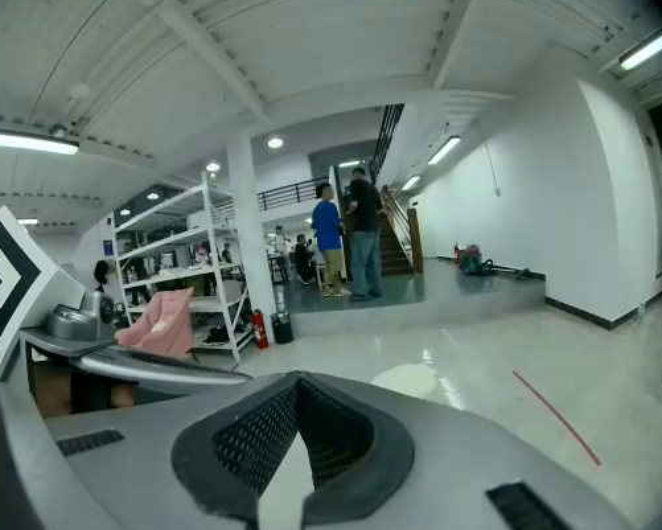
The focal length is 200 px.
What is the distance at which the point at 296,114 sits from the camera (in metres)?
2.008

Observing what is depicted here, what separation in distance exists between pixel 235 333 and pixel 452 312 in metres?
2.495

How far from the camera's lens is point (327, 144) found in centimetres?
715.4

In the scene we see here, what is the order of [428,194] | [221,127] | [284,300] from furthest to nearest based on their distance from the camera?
1. [428,194]
2. [284,300]
3. [221,127]

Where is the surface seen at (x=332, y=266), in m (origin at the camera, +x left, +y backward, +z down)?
(-0.019, -2.664, 0.017)

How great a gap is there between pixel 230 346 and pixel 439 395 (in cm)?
186.7

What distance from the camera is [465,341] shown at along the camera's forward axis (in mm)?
1658

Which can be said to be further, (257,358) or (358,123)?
(358,123)

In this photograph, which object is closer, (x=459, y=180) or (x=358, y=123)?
(x=459, y=180)

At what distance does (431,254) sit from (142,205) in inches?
371.26

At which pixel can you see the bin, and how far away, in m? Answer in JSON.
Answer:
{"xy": [420, 379], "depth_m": 0.780}

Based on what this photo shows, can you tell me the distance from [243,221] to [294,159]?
675.7cm

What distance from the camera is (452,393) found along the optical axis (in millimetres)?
1075

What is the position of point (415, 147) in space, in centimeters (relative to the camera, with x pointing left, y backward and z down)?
(-175.6, -370.5, -238.1)

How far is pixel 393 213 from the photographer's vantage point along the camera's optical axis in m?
5.455

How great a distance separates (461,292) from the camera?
7.334 feet

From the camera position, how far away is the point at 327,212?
257.3cm

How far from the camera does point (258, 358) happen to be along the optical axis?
1.823 meters
